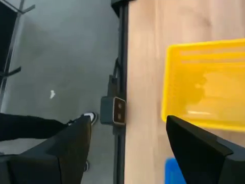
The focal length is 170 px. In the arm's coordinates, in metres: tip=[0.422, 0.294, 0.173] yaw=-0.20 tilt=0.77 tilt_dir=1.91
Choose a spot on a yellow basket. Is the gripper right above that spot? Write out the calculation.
Yellow basket: at (223, 87)
Spot straight below the gripper: (173, 133)
Gap right in the picture: about 0.080 m
Gap up in the picture: about 0.064 m
Picture right, in the arm's axes = (cos(yaw), sin(yaw)) = (cos(-0.20), sin(-0.20)) = (0.980, -0.199)
Picture up, in the arm's axes = (-sin(yaw), cos(yaw)) = (0.199, 0.980)
Move = gap right * picture right + gap up * picture up = 0.080 * (0.980, -0.199) + 0.064 * (0.199, 0.980) = (0.091, 0.047) m
New position = tip + move = (0.422, 0.294) + (0.091, 0.047) = (0.513, 0.341) m
Length of the move = sqrt(0.091^2 + 0.047^2) = 0.102 m
Lined up (within 0.02 m)? 0.102 >= 0.02, so no
